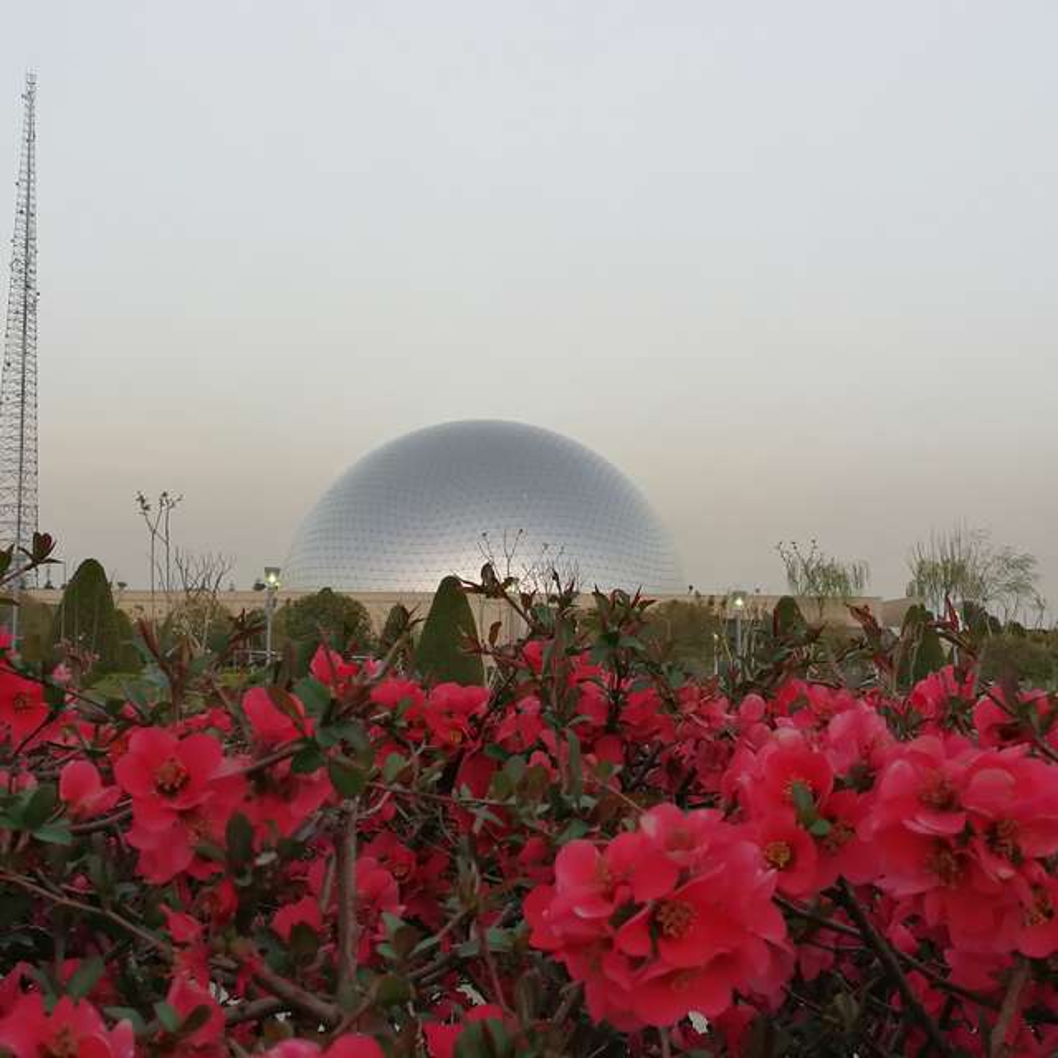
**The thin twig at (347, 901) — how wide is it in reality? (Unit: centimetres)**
0.7 centimetres

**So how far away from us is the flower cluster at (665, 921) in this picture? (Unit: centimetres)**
62.2 centimetres

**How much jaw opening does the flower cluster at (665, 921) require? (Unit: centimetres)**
10.0 centimetres

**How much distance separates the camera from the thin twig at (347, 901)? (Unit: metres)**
0.649 metres

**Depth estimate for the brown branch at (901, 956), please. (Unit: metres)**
0.651 metres

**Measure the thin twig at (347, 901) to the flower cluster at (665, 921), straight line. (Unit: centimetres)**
12.9 centimetres

